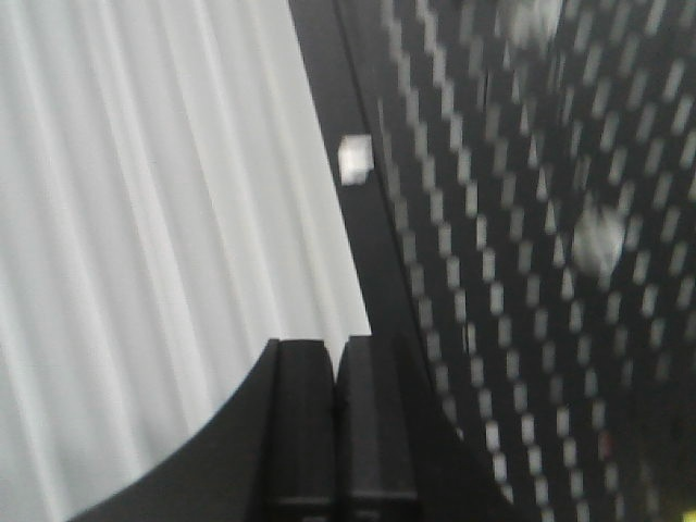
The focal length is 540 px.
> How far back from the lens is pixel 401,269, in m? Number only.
0.23
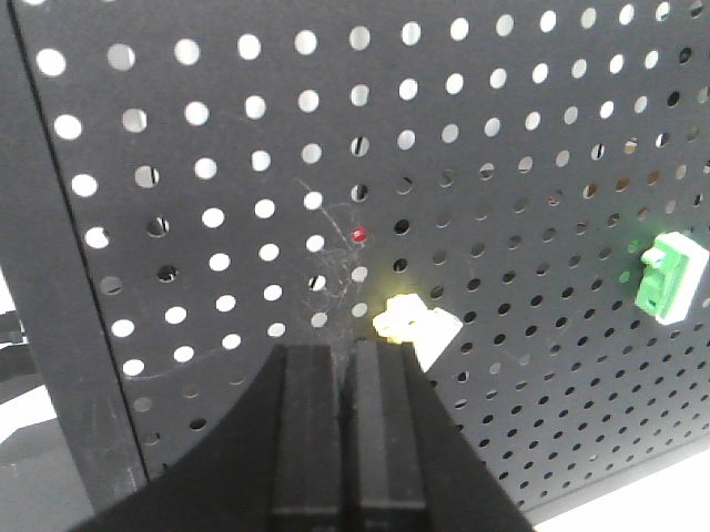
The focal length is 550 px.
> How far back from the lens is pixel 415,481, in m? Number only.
0.07
